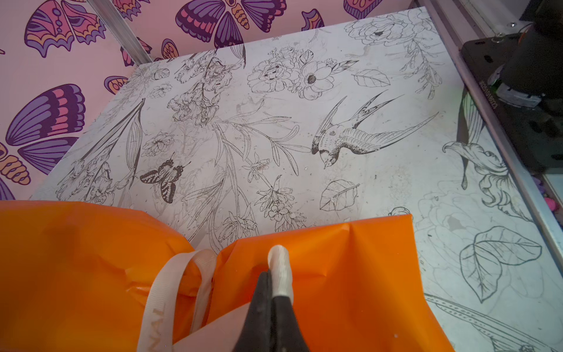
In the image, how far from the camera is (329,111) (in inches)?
11.37

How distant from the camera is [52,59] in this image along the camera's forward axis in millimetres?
433

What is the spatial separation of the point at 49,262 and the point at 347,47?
46.3cm

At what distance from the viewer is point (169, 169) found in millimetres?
312

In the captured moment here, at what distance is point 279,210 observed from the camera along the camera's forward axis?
228 millimetres

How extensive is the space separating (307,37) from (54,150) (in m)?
0.595

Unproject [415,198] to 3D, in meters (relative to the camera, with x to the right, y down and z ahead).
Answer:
(0.146, 0.025, 0.197)

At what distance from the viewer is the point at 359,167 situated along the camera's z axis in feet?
0.758

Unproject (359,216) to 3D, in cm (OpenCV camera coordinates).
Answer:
(9.2, 4.3, 20.2)

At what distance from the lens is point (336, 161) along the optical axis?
243 mm

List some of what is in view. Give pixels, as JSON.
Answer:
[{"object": "orange paper", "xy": [350, 274]}]

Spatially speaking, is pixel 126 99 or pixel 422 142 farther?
pixel 126 99

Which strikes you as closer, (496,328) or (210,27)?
(496,328)

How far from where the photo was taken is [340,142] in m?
0.257

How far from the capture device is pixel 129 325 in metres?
0.135

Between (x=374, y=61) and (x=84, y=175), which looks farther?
(x=84, y=175)

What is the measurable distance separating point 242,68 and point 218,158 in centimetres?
22.2

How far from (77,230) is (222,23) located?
535 millimetres
